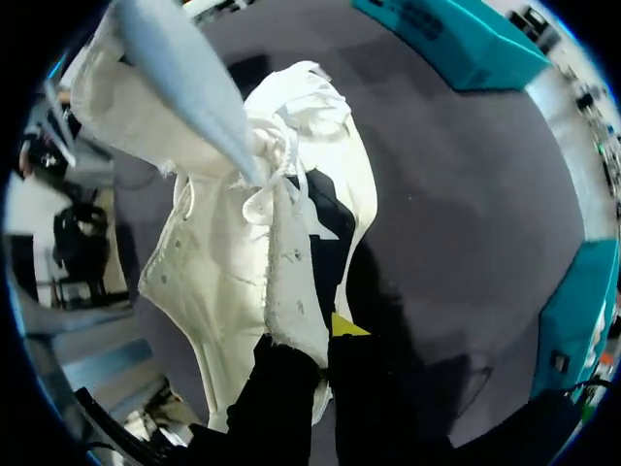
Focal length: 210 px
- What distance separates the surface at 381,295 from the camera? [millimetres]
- Close to 205 mm.
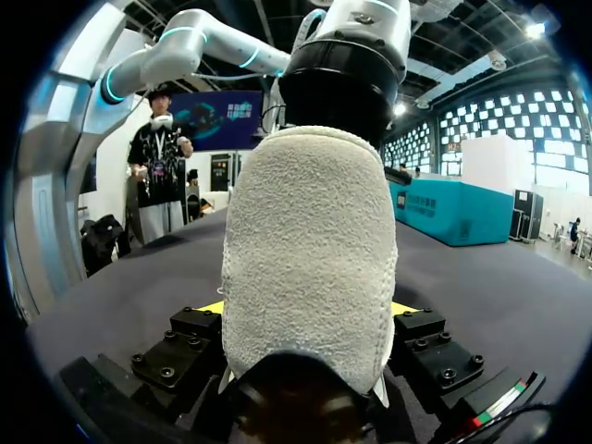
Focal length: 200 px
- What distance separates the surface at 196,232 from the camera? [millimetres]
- Close to 396 mm.
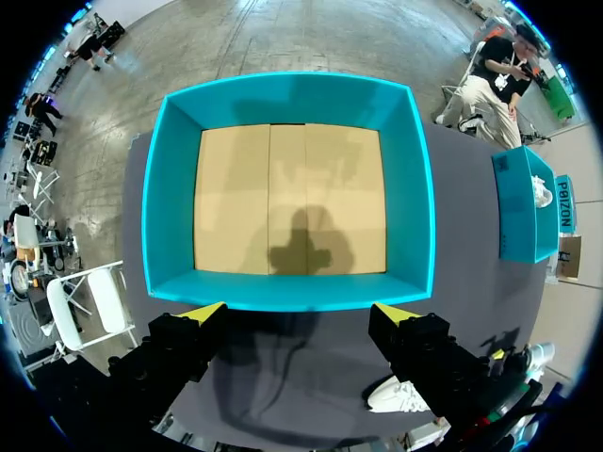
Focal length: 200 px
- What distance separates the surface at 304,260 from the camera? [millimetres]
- Close to 339 mm.
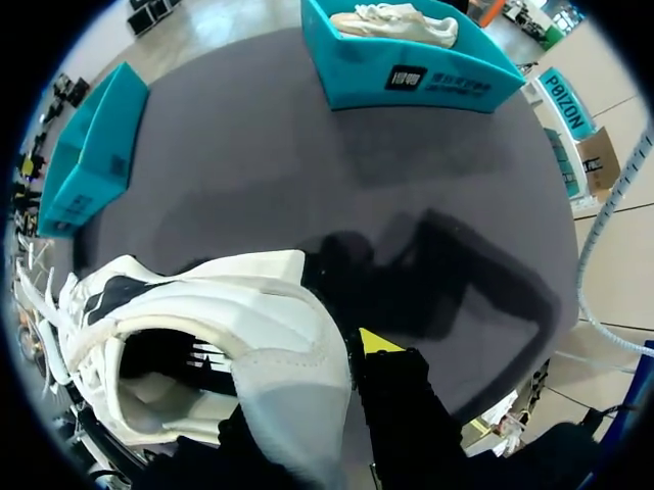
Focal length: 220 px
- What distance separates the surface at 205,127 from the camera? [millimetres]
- Close to 263 mm.
